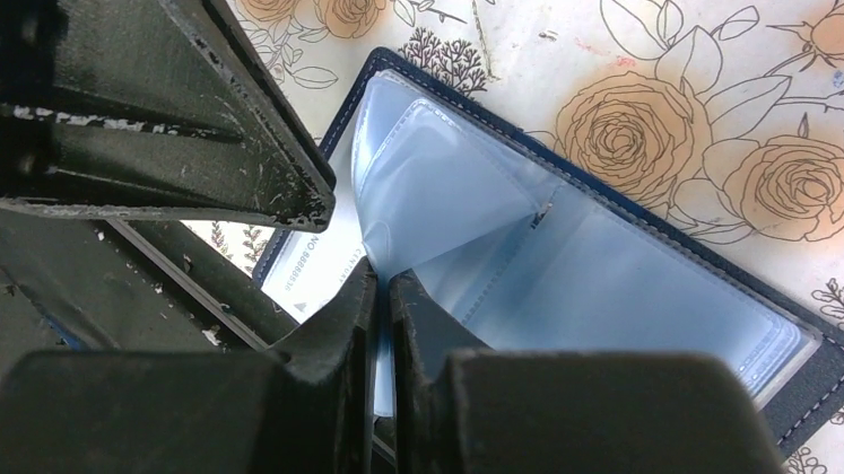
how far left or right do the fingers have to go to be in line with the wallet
Right by 4.6 cm.
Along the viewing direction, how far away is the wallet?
13.5 cm.
